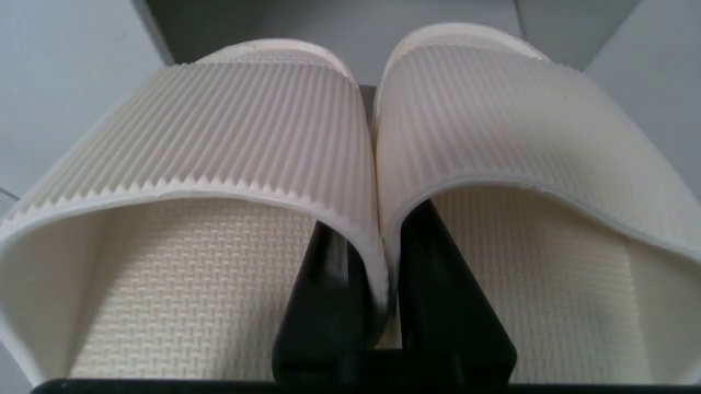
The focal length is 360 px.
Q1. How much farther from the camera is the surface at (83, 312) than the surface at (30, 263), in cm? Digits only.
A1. 2.1

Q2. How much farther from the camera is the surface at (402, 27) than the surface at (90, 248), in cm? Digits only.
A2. 26.9

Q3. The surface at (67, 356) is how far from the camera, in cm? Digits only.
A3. 11.4

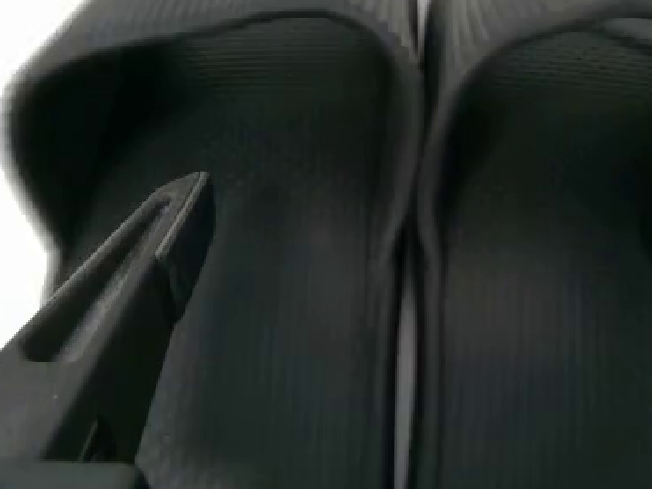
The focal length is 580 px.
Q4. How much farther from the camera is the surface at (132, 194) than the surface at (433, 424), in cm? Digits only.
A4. 2.3

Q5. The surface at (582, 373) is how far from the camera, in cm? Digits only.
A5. 13.9

